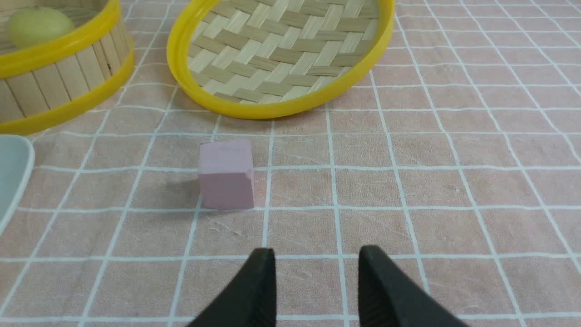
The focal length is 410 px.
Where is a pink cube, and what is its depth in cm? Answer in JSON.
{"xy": [225, 173], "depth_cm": 26.5}
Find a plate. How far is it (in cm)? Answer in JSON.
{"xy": [13, 172], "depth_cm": 29.7}
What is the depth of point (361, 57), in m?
0.379
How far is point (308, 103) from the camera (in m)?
0.357
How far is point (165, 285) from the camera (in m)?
0.246
